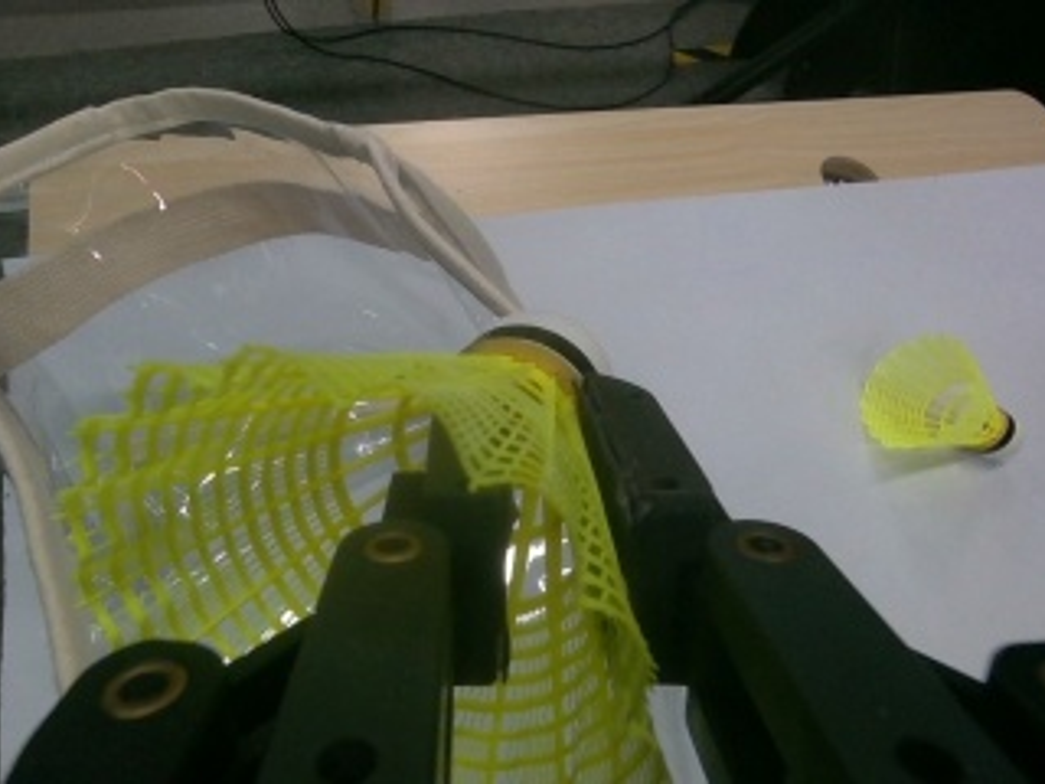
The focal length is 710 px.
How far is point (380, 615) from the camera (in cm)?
6.3
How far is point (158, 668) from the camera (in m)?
0.06
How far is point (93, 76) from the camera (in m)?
1.30
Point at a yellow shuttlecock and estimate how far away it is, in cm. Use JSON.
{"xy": [929, 406], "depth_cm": 37.8}
